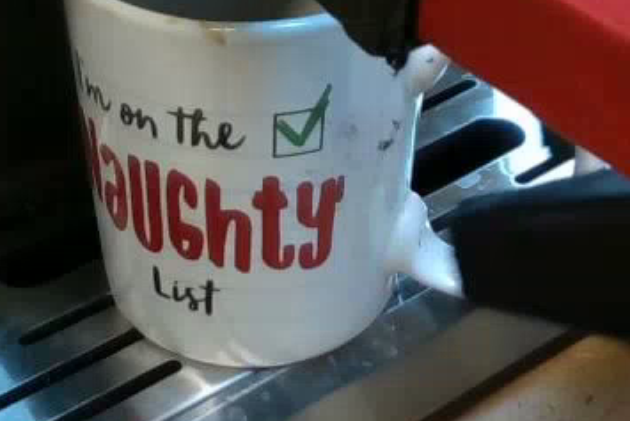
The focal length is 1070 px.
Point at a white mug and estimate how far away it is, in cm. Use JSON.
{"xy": [251, 139], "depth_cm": 21.9}
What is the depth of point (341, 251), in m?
0.249
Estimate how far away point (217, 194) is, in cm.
23.0
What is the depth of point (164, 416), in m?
0.260
